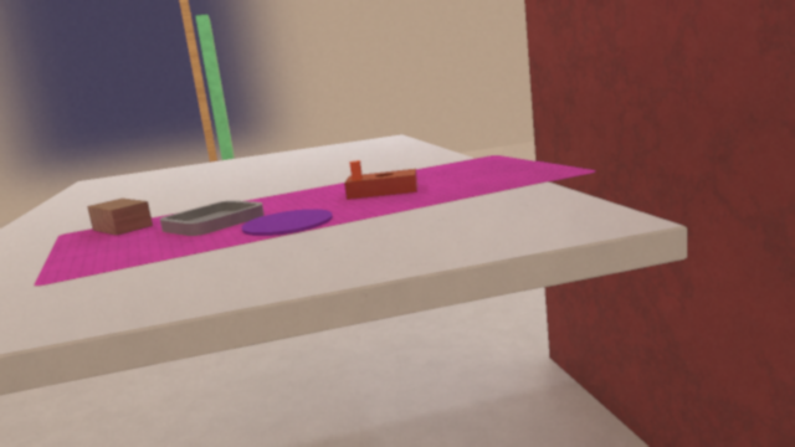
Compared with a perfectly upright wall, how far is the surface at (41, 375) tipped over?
0 degrees
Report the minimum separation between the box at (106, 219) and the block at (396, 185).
24.0 centimetres
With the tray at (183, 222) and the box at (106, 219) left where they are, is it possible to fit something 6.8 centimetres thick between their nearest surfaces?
No
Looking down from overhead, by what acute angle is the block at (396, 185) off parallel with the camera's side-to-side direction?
3 degrees
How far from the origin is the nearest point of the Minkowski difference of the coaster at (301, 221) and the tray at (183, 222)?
1.3 centimetres
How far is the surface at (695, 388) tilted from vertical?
0 degrees
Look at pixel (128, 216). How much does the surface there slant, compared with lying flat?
90 degrees
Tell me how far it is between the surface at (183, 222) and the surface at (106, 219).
12.3 centimetres
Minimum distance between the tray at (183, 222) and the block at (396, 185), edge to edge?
10.4 centimetres
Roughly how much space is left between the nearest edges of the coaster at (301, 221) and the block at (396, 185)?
6.3 centimetres
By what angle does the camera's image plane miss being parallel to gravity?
14 degrees
